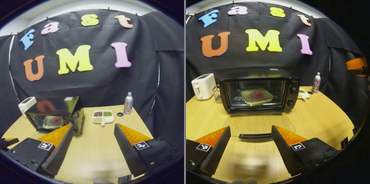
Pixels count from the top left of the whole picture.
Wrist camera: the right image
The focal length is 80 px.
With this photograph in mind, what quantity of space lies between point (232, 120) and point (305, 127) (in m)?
0.309

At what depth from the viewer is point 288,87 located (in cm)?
32.1

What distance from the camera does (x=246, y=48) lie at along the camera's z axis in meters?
0.554

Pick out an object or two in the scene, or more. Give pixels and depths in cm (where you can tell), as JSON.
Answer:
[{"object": "dark door handle", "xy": [255, 136], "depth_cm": 21.5}, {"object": "white toaster", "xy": [203, 86], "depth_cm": 32.6}, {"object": "black electric oven", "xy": [259, 90], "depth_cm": 42.8}, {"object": "light wooden counter", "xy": [319, 120]}]

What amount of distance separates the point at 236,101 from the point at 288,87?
24.7cm

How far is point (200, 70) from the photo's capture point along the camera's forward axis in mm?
453

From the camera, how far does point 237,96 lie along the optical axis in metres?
0.371

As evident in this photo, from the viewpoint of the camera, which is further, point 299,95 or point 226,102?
point 299,95

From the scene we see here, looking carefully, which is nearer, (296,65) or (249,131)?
(249,131)

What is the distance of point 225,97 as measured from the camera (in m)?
0.276

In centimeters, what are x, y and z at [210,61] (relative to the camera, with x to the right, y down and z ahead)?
(-54.2, -31.4, 46.8)

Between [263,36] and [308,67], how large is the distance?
558 millimetres

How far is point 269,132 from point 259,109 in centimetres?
12.7

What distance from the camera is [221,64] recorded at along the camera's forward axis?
52.2cm

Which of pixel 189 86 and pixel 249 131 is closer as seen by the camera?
pixel 249 131

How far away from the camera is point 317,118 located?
0.358 metres

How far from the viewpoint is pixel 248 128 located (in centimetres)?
26.3

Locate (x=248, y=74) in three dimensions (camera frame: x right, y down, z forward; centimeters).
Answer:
(-11.4, -8.0, 30.6)
